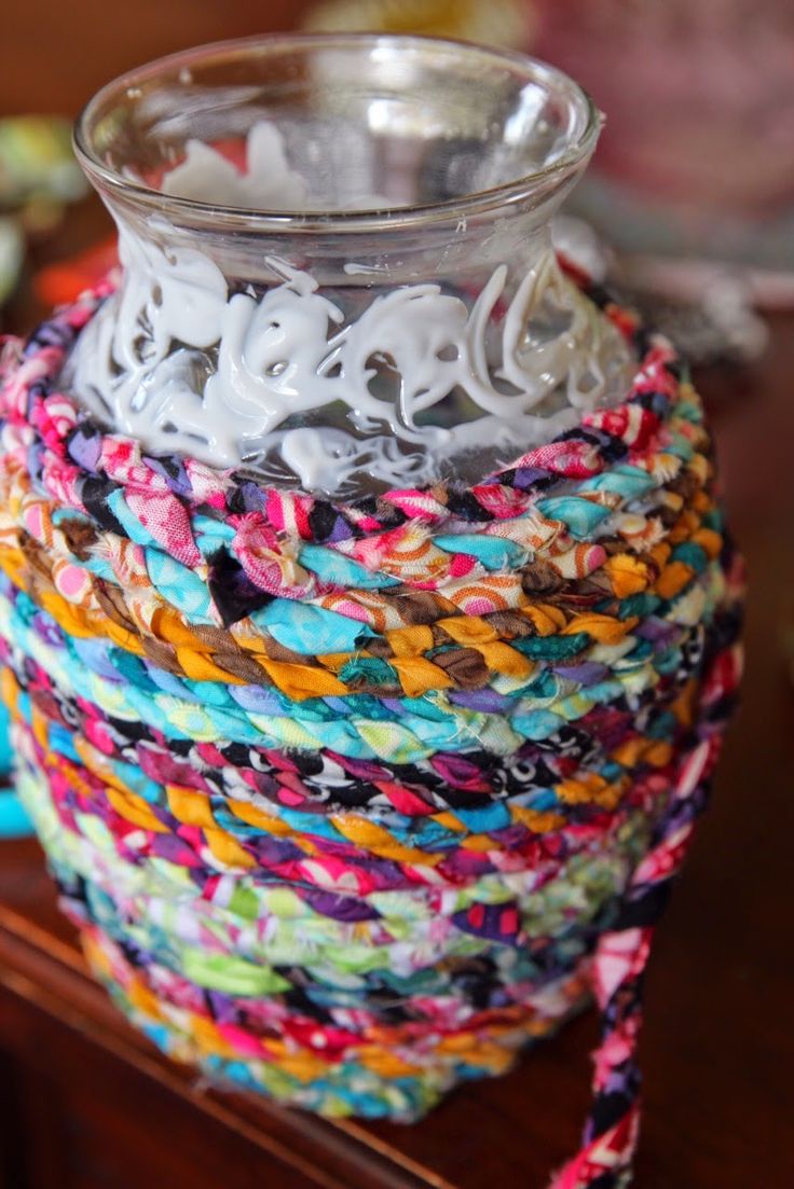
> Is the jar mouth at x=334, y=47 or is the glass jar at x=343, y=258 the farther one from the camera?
The jar mouth.
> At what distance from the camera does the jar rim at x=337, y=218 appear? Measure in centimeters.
32.5 centimeters.
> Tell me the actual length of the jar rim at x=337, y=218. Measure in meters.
0.095 meters.
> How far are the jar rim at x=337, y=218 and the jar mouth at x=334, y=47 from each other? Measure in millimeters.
98 millimeters.
